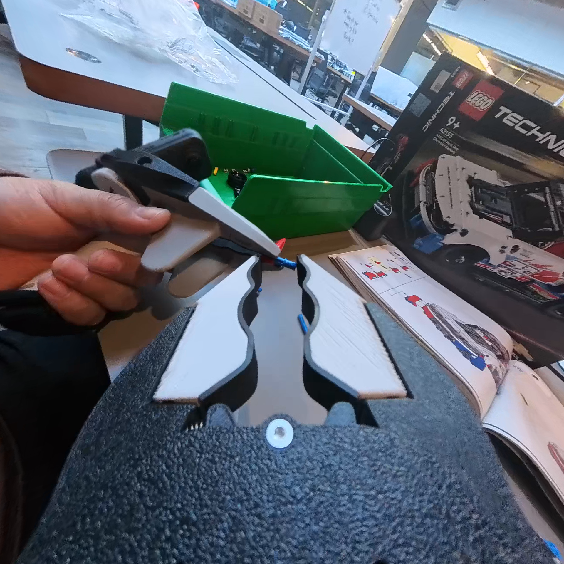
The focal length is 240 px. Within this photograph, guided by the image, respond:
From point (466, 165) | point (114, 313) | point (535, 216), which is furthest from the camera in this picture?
point (466, 165)

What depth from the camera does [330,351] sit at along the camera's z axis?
7.6 cm

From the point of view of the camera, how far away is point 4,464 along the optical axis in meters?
0.17

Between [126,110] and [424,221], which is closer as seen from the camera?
[126,110]

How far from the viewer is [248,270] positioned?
4.64 inches

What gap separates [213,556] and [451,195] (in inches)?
20.08

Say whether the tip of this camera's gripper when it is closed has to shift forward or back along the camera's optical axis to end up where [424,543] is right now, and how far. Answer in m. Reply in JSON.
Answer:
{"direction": "back", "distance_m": 0.115}

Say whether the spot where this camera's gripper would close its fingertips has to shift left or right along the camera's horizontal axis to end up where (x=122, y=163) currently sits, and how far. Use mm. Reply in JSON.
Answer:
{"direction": "left", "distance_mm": 97}

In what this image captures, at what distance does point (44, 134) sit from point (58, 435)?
1.86 meters

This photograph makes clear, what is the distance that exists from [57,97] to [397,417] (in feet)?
1.40

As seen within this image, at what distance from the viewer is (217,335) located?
8.1 cm

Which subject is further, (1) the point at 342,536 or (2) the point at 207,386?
(2) the point at 207,386

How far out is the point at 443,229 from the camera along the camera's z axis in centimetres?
42.2

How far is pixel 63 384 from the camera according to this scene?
24.3cm

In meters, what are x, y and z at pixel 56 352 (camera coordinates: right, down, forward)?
(-0.246, 0.077, 0.257)

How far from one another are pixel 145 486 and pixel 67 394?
0.939 feet

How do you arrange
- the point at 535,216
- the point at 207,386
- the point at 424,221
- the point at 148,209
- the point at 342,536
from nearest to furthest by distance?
the point at 342,536 < the point at 207,386 < the point at 148,209 < the point at 535,216 < the point at 424,221

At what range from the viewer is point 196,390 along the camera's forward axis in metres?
0.06

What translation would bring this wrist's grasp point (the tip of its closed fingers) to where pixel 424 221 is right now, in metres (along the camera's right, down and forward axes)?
(0.267, -0.098, 0.290)

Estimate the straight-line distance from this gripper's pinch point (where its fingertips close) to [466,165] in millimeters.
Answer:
411

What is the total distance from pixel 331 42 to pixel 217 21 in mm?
1523

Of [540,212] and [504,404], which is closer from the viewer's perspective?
[504,404]

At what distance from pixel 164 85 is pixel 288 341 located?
0.41 meters

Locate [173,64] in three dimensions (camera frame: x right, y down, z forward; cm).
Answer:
(-20.4, -41.1, 44.7)

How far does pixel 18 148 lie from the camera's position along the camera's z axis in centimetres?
118.6

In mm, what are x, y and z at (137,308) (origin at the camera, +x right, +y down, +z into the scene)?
(-124, 23, 203)

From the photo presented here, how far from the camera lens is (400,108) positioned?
3467 millimetres
